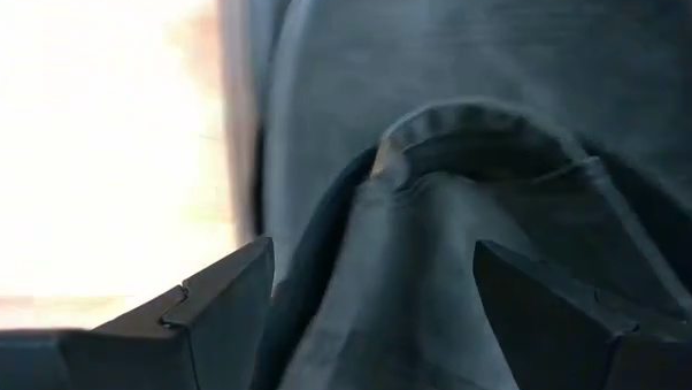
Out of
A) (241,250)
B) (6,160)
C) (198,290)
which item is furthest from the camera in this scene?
(6,160)

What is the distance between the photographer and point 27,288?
220 mm

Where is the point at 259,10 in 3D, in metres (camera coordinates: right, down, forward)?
(-0.043, -0.090, 0.181)

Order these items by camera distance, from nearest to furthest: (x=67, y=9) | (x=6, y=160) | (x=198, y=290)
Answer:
(x=198, y=290), (x=67, y=9), (x=6, y=160)

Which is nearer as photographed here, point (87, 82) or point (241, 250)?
point (241, 250)

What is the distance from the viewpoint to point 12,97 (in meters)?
0.174

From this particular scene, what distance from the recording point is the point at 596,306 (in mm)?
67

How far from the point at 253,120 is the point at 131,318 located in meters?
0.156

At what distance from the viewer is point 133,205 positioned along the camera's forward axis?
212 millimetres

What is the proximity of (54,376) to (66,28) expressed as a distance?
0.617 ft

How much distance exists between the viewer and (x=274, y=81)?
19.6 centimetres

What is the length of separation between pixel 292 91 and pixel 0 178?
156 millimetres

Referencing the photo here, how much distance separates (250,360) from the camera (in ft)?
0.293

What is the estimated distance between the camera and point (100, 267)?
0.736 ft

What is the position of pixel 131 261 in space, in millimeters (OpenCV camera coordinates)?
(-131, 41, 227)

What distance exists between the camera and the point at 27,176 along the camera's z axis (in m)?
0.192

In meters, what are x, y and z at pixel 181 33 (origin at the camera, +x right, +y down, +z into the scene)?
(-0.079, -0.077, 0.177)

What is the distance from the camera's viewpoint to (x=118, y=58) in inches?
6.95

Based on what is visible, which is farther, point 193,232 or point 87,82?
point 193,232

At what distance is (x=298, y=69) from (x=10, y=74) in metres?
0.132

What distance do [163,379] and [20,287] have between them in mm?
235

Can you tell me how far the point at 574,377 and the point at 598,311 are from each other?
1.3cm

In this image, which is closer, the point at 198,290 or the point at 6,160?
the point at 198,290
